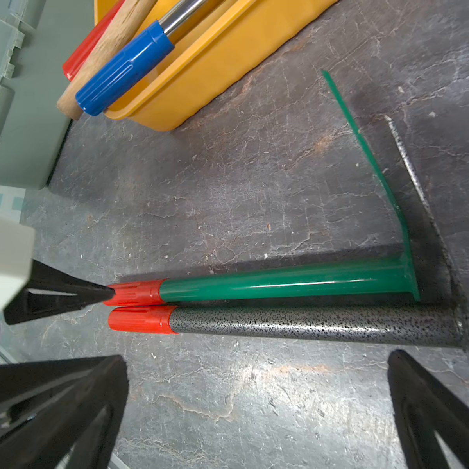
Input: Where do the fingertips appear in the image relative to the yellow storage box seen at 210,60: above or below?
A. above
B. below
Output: B.
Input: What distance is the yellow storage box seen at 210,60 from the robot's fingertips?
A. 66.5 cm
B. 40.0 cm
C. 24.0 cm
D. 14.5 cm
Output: C.
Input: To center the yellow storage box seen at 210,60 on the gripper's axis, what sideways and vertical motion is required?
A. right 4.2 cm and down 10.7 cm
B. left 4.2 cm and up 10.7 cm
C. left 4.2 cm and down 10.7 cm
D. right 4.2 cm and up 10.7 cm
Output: B.
